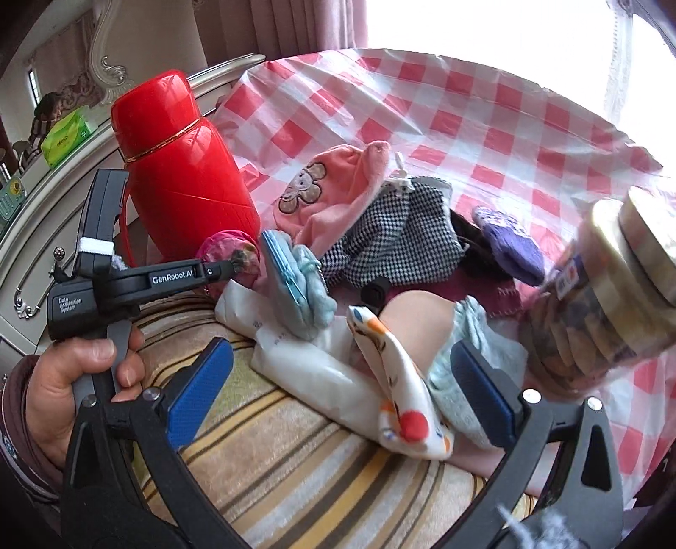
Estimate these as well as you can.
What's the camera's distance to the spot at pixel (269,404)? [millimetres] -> 166 mm
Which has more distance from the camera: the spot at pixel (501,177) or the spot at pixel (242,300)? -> the spot at pixel (501,177)
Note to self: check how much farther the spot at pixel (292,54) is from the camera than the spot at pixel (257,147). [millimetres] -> 74 mm
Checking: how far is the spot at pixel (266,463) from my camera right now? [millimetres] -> 123 mm
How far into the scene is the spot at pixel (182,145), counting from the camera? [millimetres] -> 183 mm
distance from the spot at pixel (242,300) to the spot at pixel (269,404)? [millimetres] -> 100 mm
